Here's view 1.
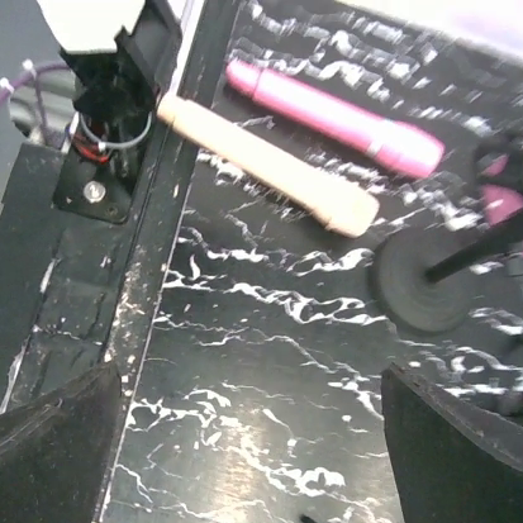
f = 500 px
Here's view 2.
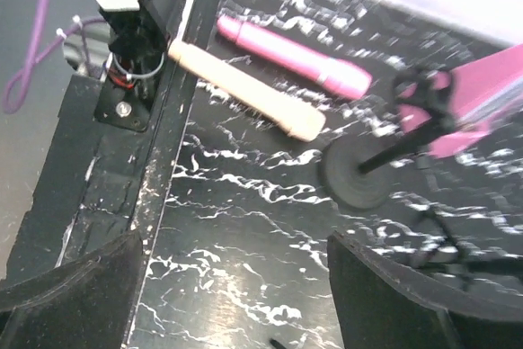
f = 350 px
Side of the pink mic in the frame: right.
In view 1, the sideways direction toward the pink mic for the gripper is right.
